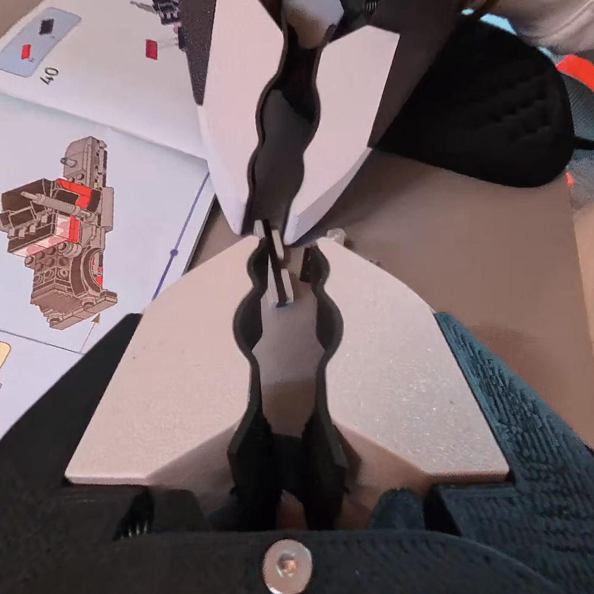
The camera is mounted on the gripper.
Measured from the camera, the spot at [195, 236] is 7 inches away.
Measured from the camera, the spot at [183, 261] is 7 inches away.
Measured from the camera, the spot at [32, 71] is 8 inches away.
Measured from the camera, the spot at [56, 333] is 6 inches away.
